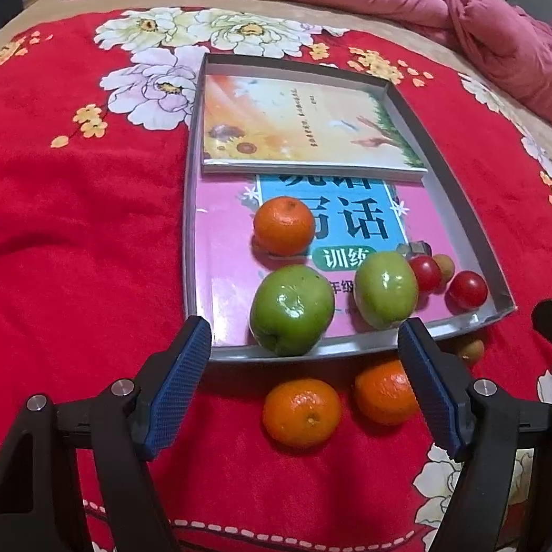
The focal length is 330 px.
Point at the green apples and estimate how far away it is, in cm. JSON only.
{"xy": [292, 310], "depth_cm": 15.4}
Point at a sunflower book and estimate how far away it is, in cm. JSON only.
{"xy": [303, 123], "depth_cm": 29.1}
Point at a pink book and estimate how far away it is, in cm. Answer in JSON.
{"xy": [230, 266], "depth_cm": 20.0}
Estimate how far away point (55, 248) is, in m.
0.178
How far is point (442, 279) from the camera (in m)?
0.224
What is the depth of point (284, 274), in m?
0.166
